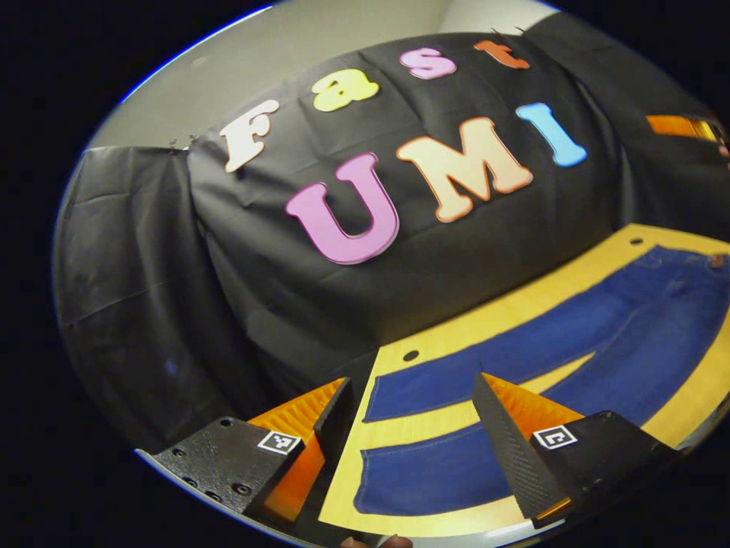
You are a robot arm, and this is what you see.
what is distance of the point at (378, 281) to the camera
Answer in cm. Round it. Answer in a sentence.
The point at (378, 281) is at a depth of 73 cm.
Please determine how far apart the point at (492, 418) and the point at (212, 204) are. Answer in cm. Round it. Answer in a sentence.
distance from the point at (492, 418) to the point at (212, 204) is roughly 99 cm
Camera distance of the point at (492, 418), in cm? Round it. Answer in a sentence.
The point at (492, 418) is at a depth of 8 cm.
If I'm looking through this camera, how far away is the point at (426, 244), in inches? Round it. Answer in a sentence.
In camera coordinates, the point at (426, 244) has a depth of 26 in.
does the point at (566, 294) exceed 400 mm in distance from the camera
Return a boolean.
True
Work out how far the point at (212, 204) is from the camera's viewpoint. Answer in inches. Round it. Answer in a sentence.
From the viewpoint of this photo, the point at (212, 204) is 29 in away.
